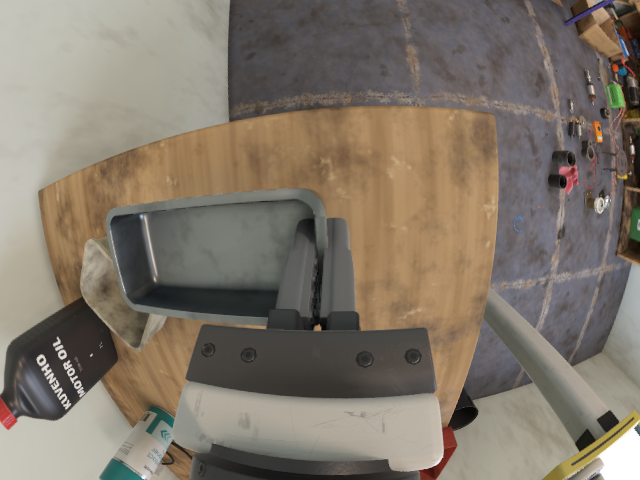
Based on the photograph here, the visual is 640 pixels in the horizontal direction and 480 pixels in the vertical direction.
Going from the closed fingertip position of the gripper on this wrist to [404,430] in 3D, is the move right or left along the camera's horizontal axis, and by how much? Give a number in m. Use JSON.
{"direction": "right", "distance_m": 0.018}

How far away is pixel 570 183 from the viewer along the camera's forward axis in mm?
903

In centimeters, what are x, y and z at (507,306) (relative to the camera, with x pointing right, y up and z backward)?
(63.1, -22.4, -68.4)

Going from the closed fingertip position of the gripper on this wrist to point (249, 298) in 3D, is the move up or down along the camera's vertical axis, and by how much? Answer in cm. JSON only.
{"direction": "down", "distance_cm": 3.8}

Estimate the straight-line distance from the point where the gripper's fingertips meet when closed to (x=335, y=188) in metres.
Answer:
0.075

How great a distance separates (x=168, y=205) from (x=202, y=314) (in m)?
0.060

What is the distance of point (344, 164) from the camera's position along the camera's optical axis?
191 mm

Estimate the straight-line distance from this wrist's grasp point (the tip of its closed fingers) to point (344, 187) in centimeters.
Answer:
7.6

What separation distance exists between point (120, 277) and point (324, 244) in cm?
13.0

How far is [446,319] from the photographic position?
0.217m

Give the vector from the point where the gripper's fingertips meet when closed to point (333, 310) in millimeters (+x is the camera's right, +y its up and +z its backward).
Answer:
(3, -29, 46)

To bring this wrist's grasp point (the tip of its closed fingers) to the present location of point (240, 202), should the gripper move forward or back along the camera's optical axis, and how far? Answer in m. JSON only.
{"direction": "back", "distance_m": 0.023}

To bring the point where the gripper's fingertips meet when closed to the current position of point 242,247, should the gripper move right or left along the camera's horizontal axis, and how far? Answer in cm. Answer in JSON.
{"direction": "left", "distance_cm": 4.7}

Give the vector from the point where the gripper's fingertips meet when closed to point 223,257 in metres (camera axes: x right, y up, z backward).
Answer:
(-0.061, -0.016, -0.019)

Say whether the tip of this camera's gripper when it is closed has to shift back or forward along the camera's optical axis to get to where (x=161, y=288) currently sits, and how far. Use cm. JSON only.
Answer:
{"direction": "forward", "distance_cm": 2.4}

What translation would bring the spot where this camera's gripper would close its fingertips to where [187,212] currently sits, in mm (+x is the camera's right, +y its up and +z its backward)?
(-84, 12, -14)

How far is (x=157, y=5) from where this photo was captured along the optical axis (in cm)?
41.5

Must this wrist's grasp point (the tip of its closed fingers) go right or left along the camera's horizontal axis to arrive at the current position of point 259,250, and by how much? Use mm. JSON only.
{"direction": "left", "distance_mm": 37}

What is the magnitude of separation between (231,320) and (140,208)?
77mm

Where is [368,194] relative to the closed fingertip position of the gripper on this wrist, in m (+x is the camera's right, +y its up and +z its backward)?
(0.036, 0.031, -0.065)
